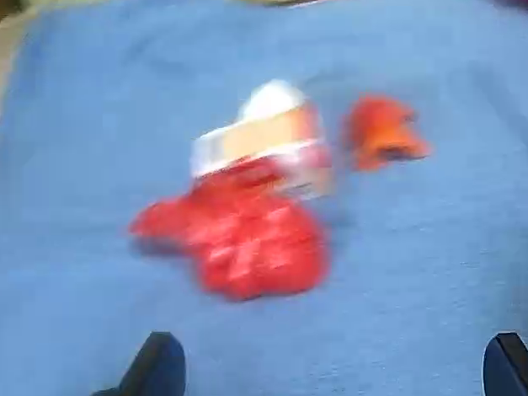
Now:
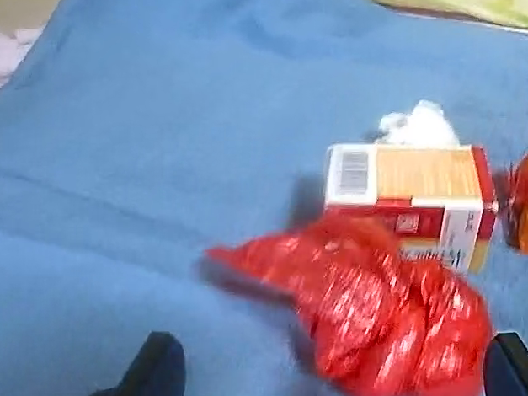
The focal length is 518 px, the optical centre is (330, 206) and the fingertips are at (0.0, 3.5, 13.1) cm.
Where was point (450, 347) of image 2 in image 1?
[279, 247]
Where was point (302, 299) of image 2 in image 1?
[189, 243]
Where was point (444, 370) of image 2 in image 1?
[280, 264]
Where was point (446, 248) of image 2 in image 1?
[297, 182]
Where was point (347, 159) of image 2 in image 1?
[213, 141]
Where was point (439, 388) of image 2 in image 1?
[282, 278]
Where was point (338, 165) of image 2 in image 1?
[207, 147]
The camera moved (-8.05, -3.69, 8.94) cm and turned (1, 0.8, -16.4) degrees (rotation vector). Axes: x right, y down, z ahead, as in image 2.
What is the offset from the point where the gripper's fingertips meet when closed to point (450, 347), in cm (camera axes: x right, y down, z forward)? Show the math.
In image 1: (279, 247)
Lens distortion: small
Without the rotation = (279, 247) rotated by (-1, -0.8, 16.4) degrees = (261, 239)
Disparity in x = 261 - 450 = -189 px
Pixels from centre = 261 - 330 = -69 px
Depth = (focal length * move right - pixels from centre * move ahead) / disparity = (518 * (-8.05) - (-69) * 8.94) / (-189) = (-4169.9 - (-616.86)) / (-189) = -3553.04 / (-189) = 18.8 cm
Right of the camera ~ 4.5 cm
Down from the camera ~ 5.4 cm
Offset = (right, down, depth) - fingertips = (4.5, 5.4, 18.8) - (0.0, 3.5, 13.1) = (4.5, 1.9, 5.7) cm
If I closed now, would that point be between the fingertips? no
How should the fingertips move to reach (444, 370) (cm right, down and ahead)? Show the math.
In image 1: (280, 264)
Lens distortion: small
Without the rotation = (280, 264) rotated by (-1, -0.8, 16.4) degrees = (257, 256)
Disparity in x = 257 - 444 = -187 px
Pixels from centre = 257 - 330 = -73 px
Depth = (focal length * move right - pixels from centre * move ahead) / disparity = (518 * (-8.05) - (-73) * 8.94) / (-187) = (-4169.9 - (-652.62)) / (-187) = -3517.28 / (-187) = 18.8 cm
Right of the camera ~ 4.3 cm
Down from the camera ~ 6.3 cm
Offset = (right, down, depth) - fingertips = (4.3, 6.3, 18.8) - (0.0, 3.5, 13.1) = (4.3, 2.8, 5.7) cm
If I closed now, would that point be between the fingertips? no
